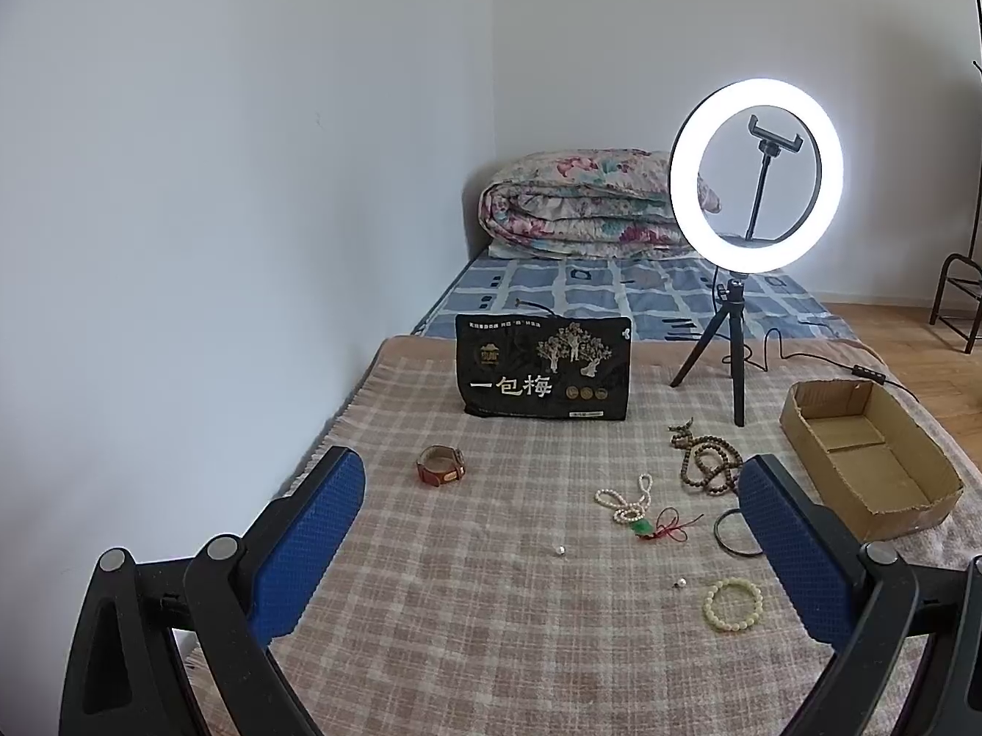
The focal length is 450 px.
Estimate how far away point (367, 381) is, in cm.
70.2
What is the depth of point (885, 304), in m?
1.841
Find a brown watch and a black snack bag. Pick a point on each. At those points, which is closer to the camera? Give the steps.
Brown watch: pixel (441, 463), depth ≈ 51.4 cm
Black snack bag: pixel (530, 367), depth ≈ 61.0 cm
Depths: 51.4 < 61.0
Closer to the camera: brown watch
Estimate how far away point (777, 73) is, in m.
1.493
